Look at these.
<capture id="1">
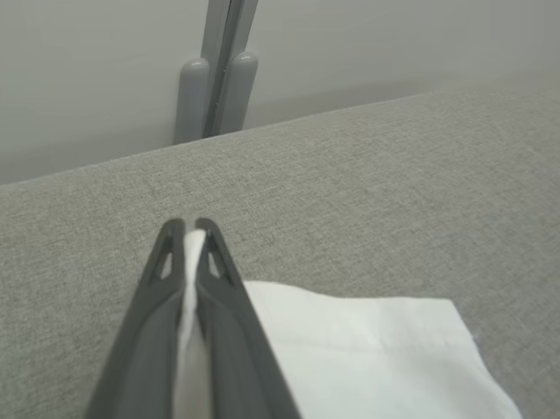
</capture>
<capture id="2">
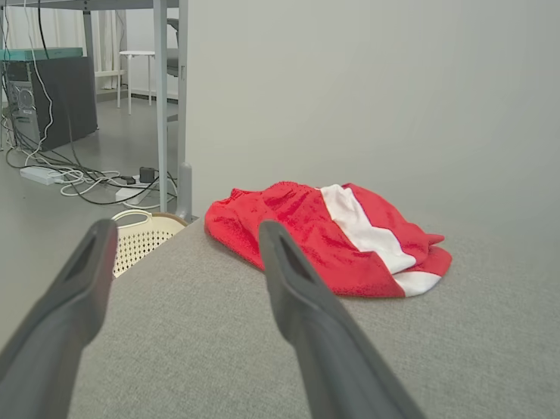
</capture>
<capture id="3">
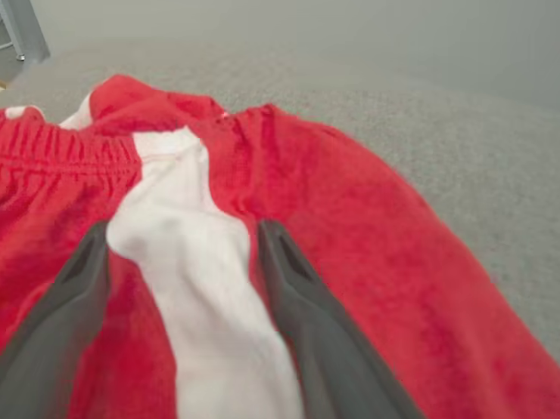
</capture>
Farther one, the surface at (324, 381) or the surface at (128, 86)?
The surface at (128, 86).

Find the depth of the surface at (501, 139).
About 18.7 centimeters.

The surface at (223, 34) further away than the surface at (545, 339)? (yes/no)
Yes.

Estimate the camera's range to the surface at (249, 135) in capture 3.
About 11.5 centimeters.

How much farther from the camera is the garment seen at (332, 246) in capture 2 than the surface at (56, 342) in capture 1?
29.1 centimeters.

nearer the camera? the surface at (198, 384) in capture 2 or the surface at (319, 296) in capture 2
The surface at (319, 296) in capture 2.

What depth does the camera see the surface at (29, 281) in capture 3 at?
About 8.9 centimeters.

